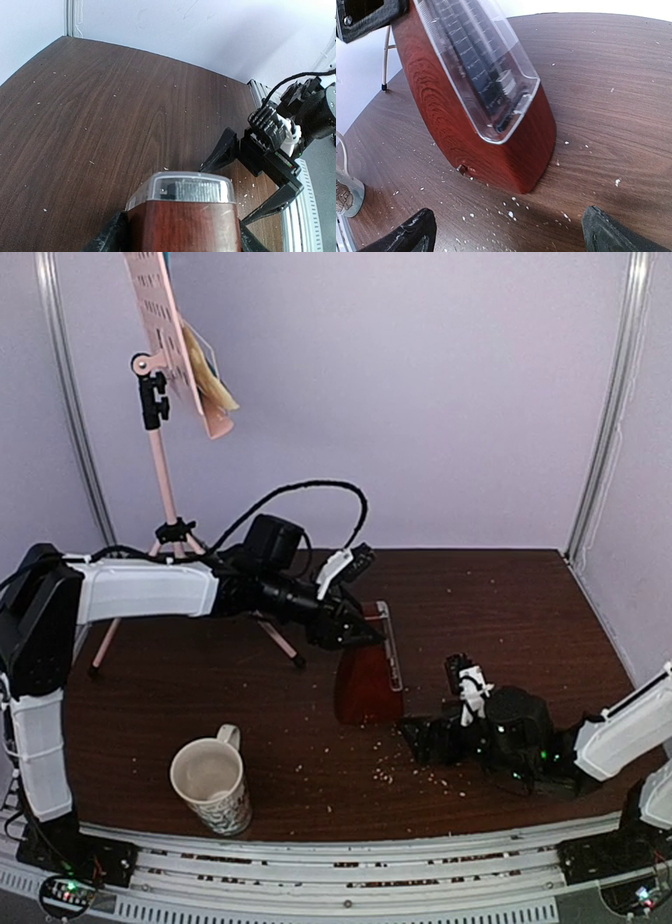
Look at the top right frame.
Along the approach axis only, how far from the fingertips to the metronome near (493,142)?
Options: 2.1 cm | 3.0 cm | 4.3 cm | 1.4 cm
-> 4.3 cm
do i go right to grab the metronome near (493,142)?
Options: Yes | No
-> No
